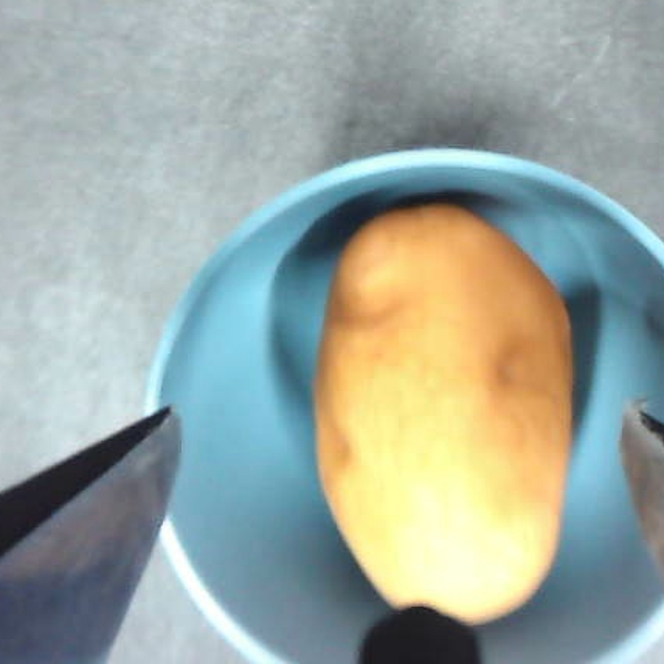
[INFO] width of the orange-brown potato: 5.4 centimeters
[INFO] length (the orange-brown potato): 8.4 centimeters
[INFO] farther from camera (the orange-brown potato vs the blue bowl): the blue bowl
